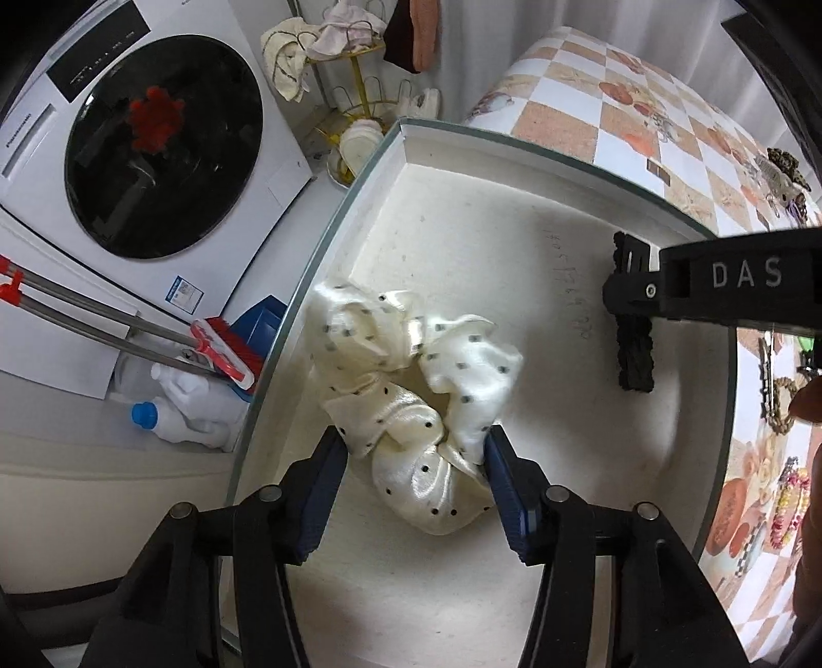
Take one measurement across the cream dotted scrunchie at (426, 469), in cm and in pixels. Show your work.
Real span ≈ 7.2 cm
Opposite edges: (380, 496), (422, 299)
Span in the image = √((422 − 380)² + (496 − 299)²) = 201 px
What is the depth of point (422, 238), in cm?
15.9
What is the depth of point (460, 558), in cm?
11.8
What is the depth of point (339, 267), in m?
0.144
